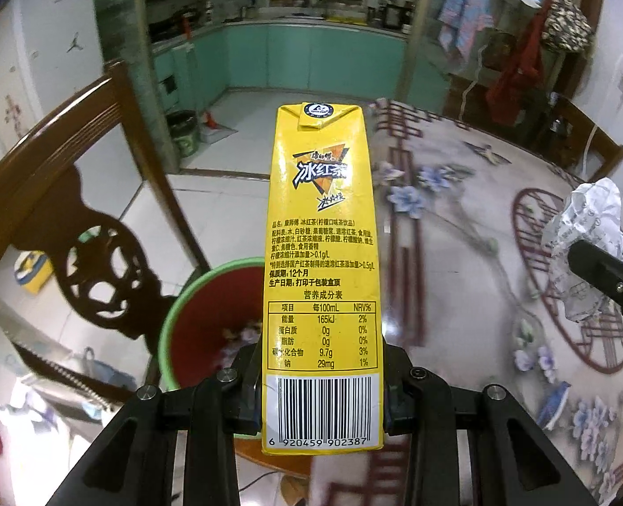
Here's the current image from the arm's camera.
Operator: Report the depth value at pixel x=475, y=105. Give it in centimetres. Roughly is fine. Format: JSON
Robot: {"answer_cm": 88}
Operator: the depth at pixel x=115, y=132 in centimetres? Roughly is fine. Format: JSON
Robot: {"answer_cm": 109}
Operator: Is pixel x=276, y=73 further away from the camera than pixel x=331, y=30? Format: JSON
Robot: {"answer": true}
